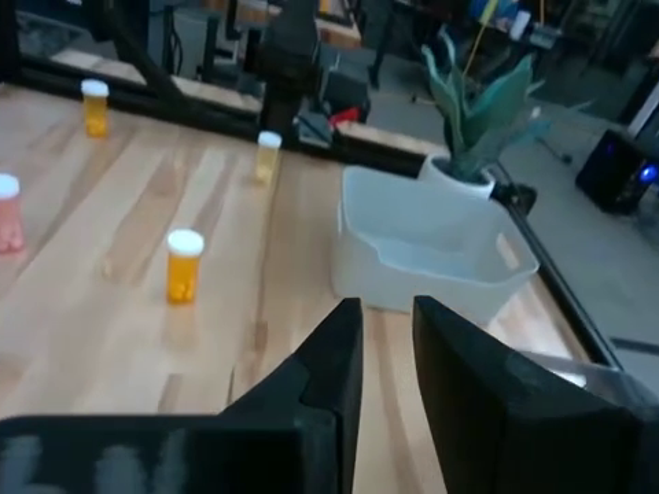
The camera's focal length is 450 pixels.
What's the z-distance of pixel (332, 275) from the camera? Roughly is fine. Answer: 0.44 metres
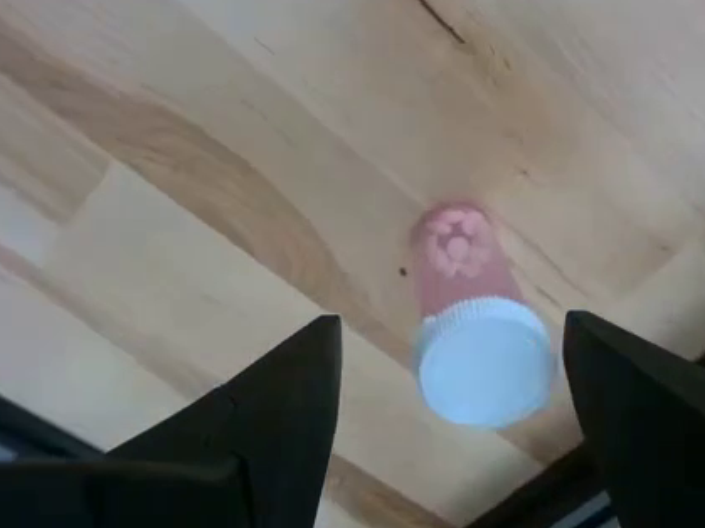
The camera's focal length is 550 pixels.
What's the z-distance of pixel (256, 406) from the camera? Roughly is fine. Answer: 0.07 metres
